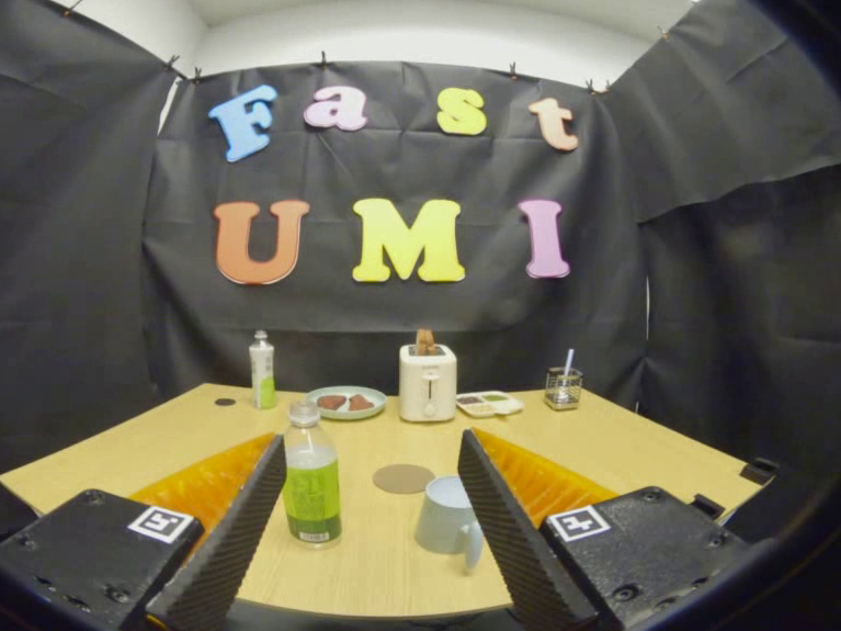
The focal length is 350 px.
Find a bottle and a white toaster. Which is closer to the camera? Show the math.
Bottle: pixel (313, 474), depth ~ 27.6 cm
White toaster: pixel (428, 382), depth ~ 73.5 cm
Comparison: 27.6 < 73.5
Answer: bottle
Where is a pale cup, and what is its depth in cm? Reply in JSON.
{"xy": [446, 516], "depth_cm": 27.4}
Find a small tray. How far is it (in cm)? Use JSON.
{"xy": [489, 404], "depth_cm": 80.1}
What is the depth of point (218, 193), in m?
1.076
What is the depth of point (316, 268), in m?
1.062
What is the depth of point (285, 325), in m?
1.045
